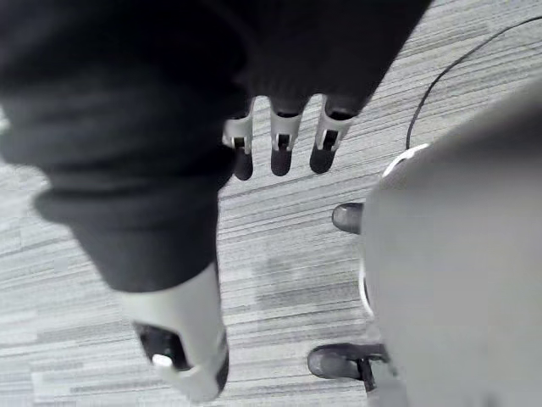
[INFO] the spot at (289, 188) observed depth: 55 cm
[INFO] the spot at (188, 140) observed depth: 6 cm
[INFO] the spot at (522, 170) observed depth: 8 cm
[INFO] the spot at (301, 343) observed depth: 52 cm
